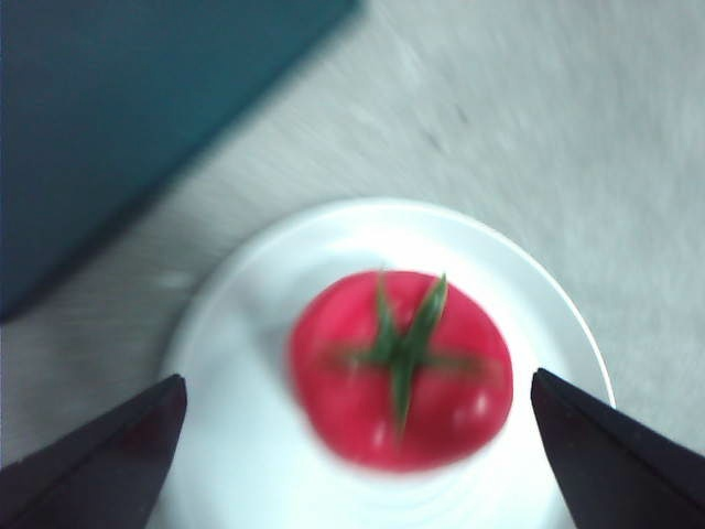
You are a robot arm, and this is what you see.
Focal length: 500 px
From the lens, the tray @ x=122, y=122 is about 24cm away.
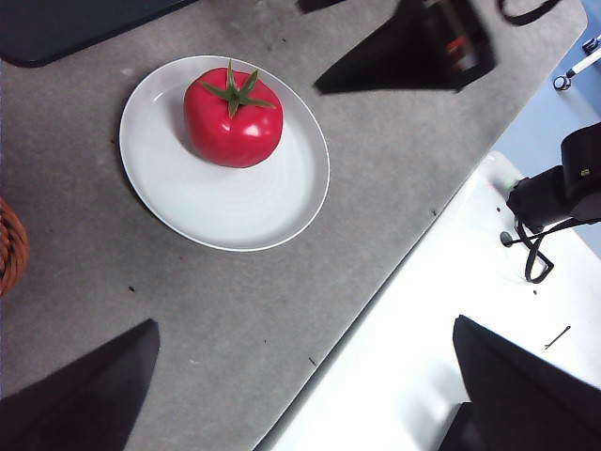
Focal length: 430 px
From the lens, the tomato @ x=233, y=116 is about 34cm away.
